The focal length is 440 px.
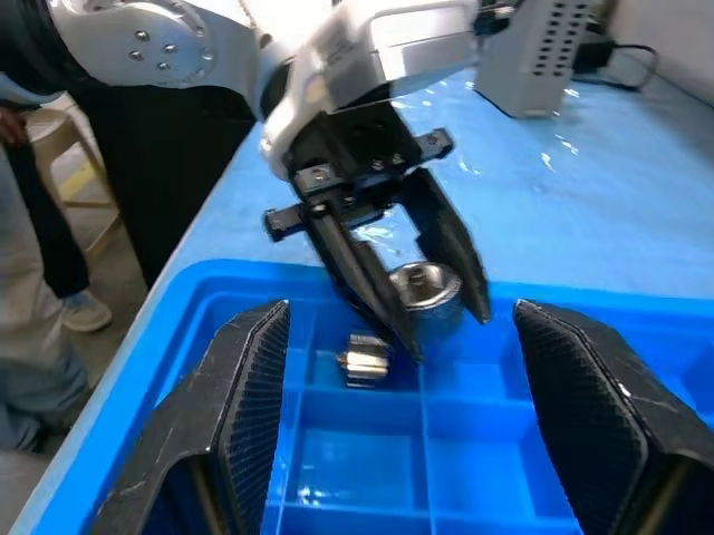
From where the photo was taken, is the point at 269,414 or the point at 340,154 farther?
the point at 340,154

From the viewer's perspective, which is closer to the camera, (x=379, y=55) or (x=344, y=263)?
(x=379, y=55)

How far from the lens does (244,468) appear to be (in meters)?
0.067

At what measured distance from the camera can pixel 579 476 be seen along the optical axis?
0.074 m

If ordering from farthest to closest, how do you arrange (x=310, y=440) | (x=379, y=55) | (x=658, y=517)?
(x=310, y=440), (x=379, y=55), (x=658, y=517)

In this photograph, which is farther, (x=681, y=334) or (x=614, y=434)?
(x=681, y=334)

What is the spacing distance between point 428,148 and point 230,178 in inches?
9.15

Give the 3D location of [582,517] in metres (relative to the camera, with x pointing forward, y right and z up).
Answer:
(0.073, 0.039, -0.042)

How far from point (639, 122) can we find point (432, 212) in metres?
0.501

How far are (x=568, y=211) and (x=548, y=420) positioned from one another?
0.329 meters

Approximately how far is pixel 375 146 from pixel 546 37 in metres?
0.420

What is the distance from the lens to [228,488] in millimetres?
62

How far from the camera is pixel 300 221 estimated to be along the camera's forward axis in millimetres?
181

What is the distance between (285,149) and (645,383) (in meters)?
0.154

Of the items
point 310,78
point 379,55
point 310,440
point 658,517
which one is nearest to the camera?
point 658,517

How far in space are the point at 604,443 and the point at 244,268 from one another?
0.172 metres

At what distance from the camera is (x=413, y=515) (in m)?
0.155

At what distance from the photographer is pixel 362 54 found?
13.3 centimetres

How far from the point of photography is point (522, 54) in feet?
1.619

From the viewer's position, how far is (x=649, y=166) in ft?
1.465

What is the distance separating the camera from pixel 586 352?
7.4 cm

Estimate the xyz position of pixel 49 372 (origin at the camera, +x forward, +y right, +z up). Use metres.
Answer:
(0.922, -0.647, -0.223)

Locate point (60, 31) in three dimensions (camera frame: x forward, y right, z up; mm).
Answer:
(197, -134, 109)
